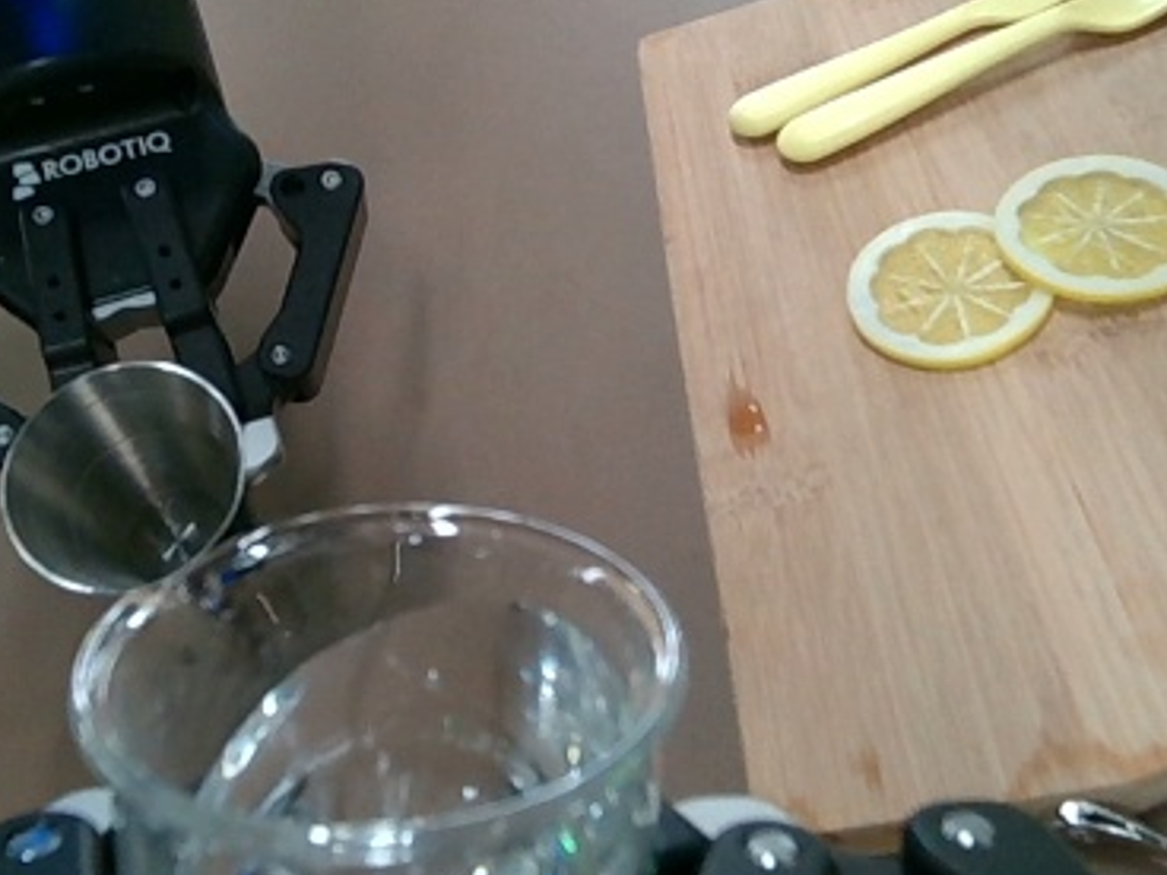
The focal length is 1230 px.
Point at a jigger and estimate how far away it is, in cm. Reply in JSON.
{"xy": [128, 480], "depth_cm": 27.7}
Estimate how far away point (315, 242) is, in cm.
32.9
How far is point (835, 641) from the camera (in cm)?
29.5
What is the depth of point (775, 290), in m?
0.382
